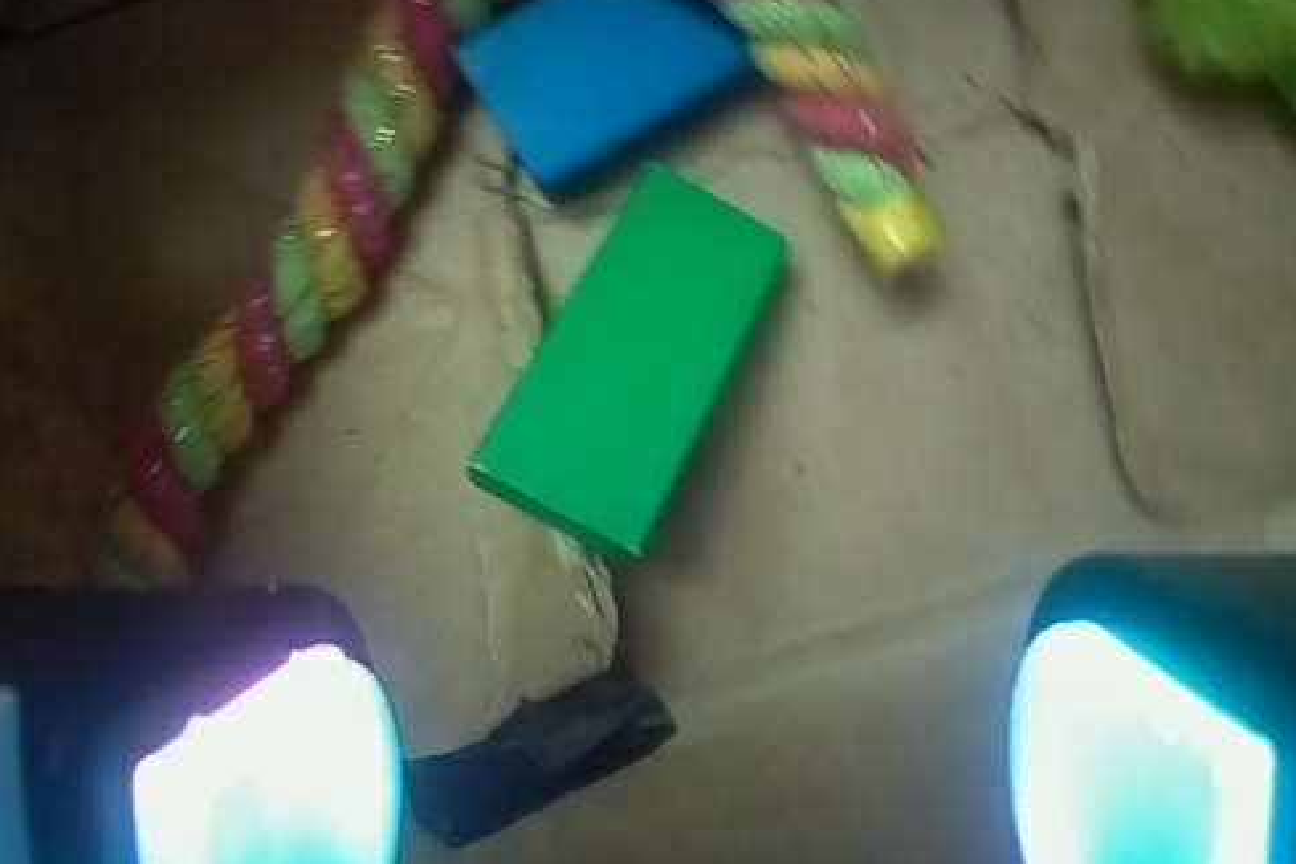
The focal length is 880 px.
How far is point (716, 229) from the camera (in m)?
0.16
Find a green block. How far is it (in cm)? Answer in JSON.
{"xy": [597, 428], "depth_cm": 14.6}
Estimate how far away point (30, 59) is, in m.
0.17
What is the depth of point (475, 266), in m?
0.17
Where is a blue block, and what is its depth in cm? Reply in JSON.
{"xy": [610, 56], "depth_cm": 16.1}
